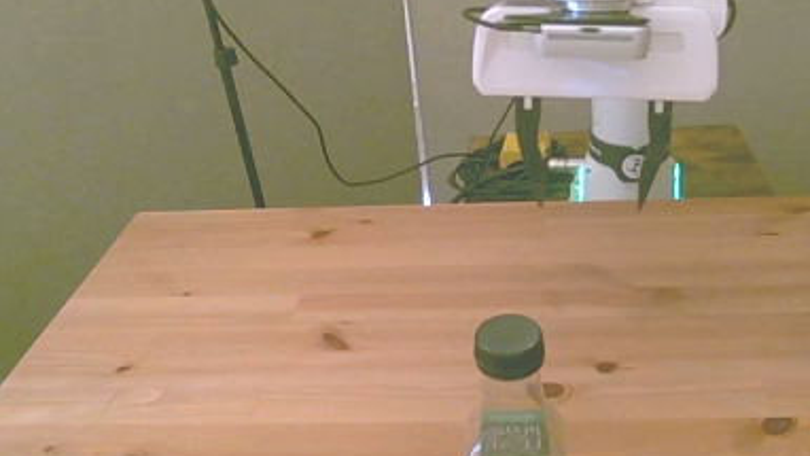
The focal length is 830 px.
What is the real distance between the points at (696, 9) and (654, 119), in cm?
9.4
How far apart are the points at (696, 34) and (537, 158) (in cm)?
16.6
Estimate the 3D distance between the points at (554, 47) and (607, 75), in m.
0.049
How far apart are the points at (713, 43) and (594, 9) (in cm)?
9.8
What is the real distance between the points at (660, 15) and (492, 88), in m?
0.147
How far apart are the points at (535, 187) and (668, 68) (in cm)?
15.3
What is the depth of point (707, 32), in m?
0.651
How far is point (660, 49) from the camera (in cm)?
66.2
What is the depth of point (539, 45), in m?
0.679
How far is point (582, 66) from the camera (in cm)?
67.7
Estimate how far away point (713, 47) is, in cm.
65.5
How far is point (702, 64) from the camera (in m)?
0.661
